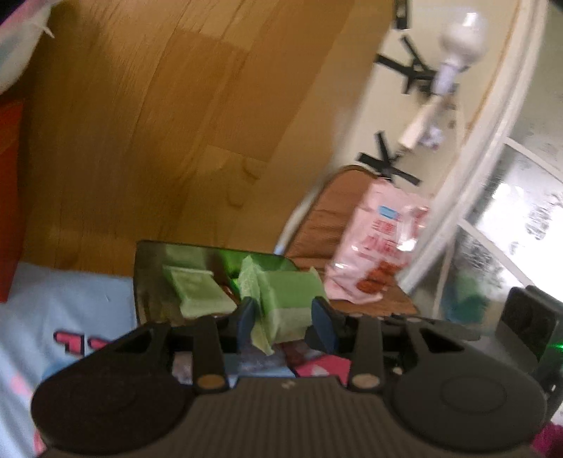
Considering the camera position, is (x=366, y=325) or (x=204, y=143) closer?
(x=366, y=325)

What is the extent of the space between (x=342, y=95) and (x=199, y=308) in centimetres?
31.4

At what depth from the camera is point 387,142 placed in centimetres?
42.7

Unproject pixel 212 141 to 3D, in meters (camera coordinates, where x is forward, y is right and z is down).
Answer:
(0.285, -0.089, -0.117)

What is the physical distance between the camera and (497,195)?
20.32 inches

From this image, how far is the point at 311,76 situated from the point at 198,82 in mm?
136

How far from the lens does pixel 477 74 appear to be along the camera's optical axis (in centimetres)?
41.9

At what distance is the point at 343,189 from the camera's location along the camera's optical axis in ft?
1.402

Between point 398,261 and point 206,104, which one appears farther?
point 398,261

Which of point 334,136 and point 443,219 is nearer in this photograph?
point 334,136

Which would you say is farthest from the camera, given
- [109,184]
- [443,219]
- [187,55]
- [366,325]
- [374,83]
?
[443,219]

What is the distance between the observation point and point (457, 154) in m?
0.556

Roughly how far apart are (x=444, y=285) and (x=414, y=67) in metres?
0.554

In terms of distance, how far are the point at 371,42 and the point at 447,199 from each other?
46.8 cm

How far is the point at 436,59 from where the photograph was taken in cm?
34.6

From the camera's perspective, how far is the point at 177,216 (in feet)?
1.094

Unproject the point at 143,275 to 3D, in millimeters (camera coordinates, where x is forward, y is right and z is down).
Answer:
(212, -131, 31)

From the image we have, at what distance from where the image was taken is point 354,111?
1.152 feet

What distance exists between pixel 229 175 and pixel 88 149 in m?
0.184

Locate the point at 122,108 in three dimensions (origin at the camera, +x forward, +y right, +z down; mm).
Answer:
(212, -176, -142)

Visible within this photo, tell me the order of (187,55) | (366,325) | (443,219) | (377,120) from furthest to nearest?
(443,219) → (377,120) → (187,55) → (366,325)

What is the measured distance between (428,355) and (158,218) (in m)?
0.339

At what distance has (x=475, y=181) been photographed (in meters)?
0.549
